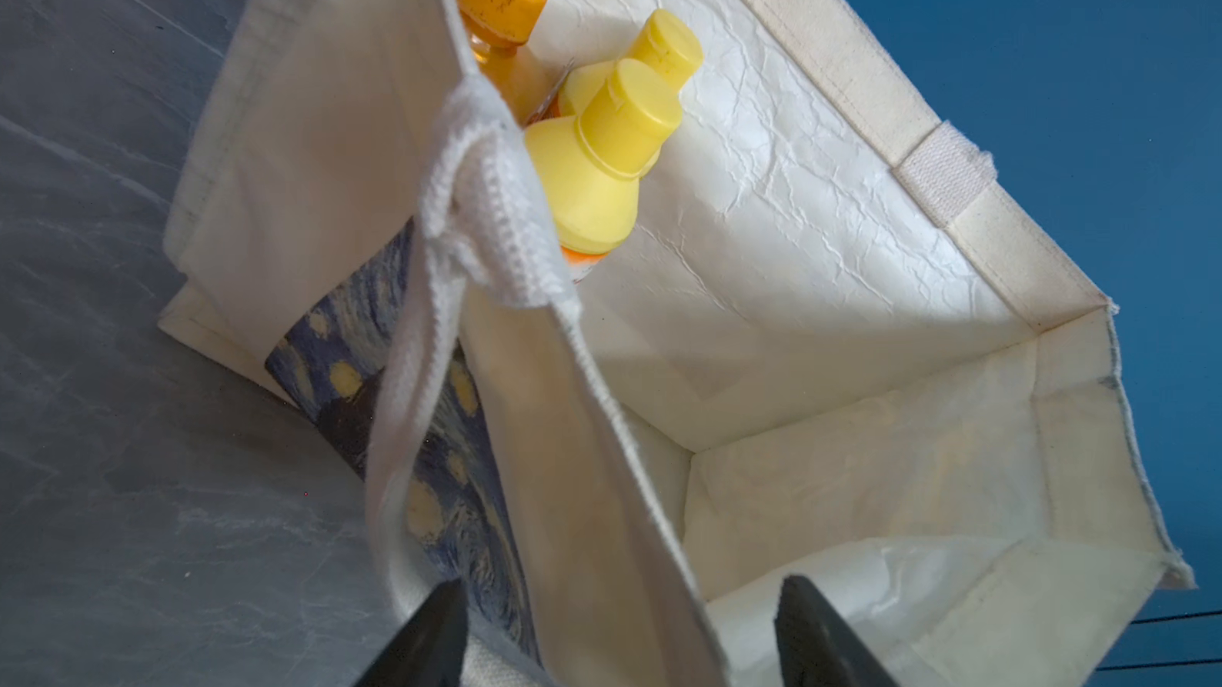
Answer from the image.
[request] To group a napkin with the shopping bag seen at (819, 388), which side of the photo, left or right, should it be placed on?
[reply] Right.
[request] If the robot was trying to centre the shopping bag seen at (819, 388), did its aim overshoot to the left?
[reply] Yes.
